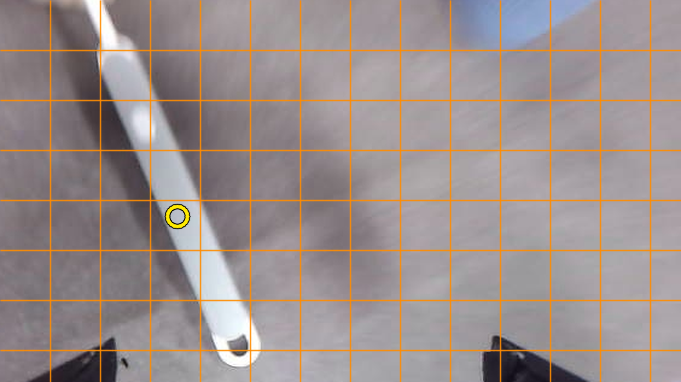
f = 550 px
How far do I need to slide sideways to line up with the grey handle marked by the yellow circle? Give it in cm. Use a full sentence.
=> Compared with the fingertips, the grey handle marked by the yellow circle sits off to the side by 6.0 centimetres to the left.
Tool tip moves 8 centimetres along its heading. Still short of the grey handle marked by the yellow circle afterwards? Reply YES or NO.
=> YES
